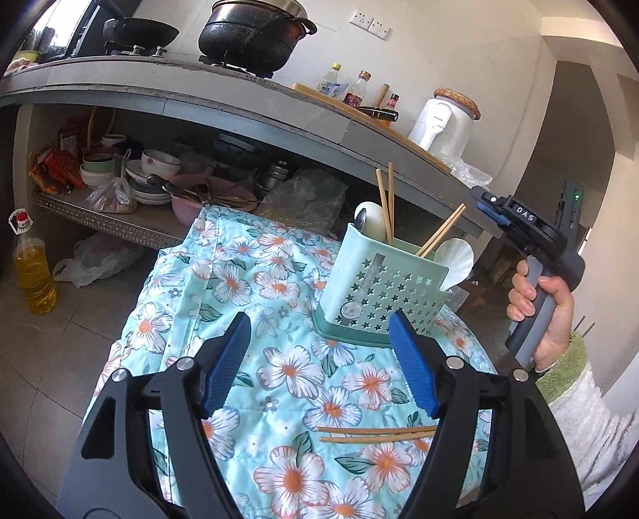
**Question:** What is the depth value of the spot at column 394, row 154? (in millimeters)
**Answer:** 457 mm.

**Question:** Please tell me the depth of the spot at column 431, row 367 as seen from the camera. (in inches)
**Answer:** 3.0 in.

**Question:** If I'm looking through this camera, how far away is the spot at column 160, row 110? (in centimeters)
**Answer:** 35.9 cm.

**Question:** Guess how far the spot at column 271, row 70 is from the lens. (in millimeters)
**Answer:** 536 mm.

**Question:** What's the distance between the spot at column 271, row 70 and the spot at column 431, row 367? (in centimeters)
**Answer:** 74.4 cm.

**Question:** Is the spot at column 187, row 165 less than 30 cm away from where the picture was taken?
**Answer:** No.

